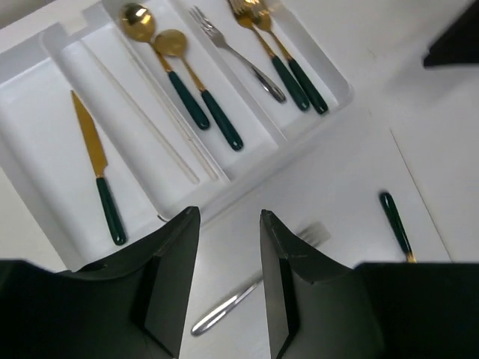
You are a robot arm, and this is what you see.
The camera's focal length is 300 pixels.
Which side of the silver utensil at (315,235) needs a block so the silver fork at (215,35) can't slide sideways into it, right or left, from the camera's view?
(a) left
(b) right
a
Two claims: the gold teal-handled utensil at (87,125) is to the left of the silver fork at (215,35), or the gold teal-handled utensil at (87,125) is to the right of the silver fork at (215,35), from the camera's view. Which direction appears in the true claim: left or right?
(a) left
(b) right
a
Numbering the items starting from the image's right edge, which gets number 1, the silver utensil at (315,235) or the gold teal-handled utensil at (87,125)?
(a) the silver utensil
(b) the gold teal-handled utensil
a
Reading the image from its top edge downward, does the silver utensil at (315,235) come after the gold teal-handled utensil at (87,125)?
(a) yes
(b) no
a
